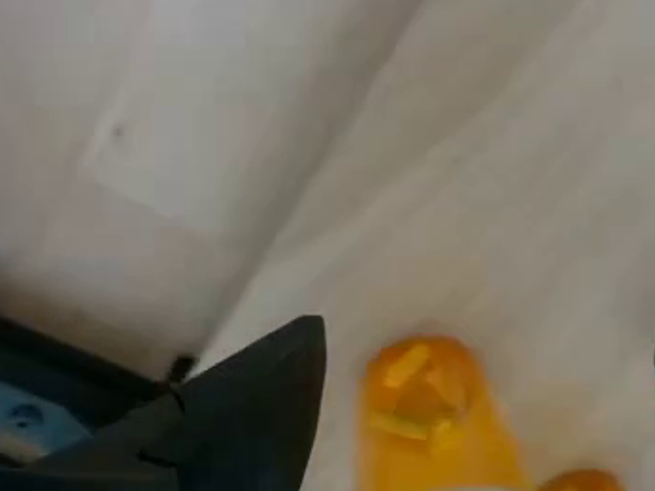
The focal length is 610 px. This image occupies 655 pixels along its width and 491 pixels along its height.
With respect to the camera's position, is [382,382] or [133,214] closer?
[382,382]

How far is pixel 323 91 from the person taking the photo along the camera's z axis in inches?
7.39

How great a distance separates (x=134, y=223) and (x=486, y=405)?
0.406 feet

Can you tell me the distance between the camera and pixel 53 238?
20.9 cm

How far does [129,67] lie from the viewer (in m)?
0.187

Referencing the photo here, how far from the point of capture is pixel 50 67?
0.615 feet

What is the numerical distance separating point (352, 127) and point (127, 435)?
0.097 metres

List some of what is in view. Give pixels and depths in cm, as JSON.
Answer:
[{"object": "orange bottle", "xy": [423, 433], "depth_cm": 13.7}]

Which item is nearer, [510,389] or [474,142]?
[474,142]

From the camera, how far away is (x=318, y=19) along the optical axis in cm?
17.9

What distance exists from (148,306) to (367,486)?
0.113m

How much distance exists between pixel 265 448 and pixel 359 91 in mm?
130

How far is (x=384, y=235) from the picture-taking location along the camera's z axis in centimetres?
15.9

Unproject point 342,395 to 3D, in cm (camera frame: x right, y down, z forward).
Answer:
(0.5, 4.3, 17.9)

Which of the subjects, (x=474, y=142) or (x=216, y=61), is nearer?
(x=474, y=142)

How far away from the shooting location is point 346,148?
150mm

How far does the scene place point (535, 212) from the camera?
15.5cm

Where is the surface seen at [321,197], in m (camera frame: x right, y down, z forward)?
(-0.001, -0.012, 0.155)
